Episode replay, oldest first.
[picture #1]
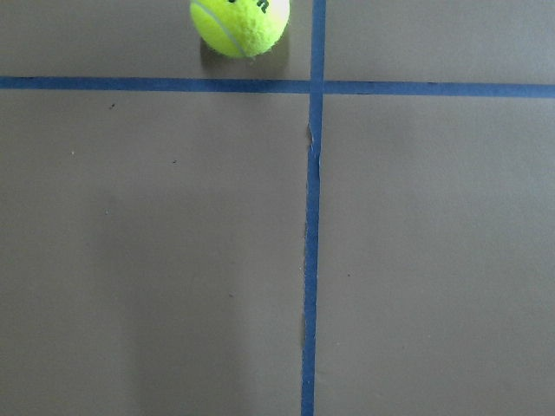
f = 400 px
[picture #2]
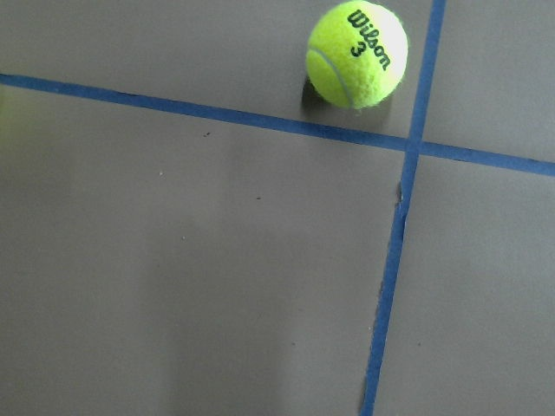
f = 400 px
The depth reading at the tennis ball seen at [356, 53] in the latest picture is 24.8 cm.
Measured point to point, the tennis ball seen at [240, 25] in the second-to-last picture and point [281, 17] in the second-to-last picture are 2.9 cm apart.
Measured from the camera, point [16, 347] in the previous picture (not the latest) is 32.7 cm away.
